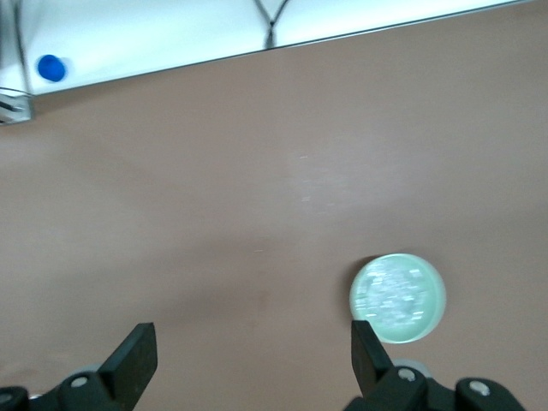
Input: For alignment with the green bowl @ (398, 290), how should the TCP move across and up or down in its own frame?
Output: Go 20.9 cm right and 11.5 cm down.
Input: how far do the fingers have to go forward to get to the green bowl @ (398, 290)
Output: Still 34.7 cm.
